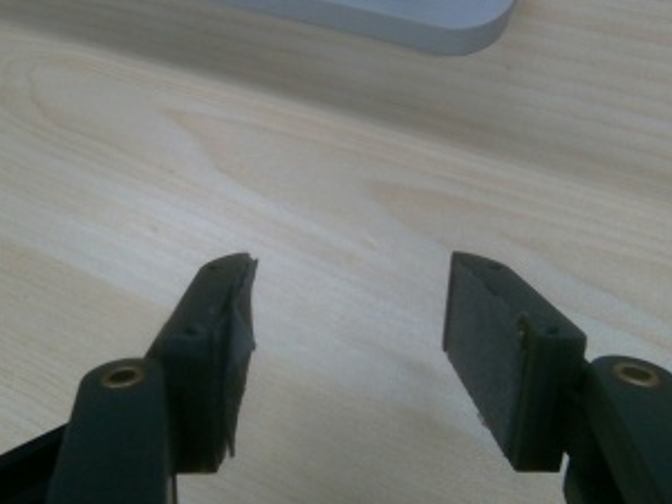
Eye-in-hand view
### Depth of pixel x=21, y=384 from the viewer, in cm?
14.7 cm.

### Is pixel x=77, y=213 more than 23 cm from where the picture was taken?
No.

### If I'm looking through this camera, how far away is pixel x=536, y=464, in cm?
7.7 cm.

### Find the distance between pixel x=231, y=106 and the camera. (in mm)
185 mm.

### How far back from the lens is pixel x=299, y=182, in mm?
170 mm.

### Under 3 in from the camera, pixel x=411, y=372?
No.

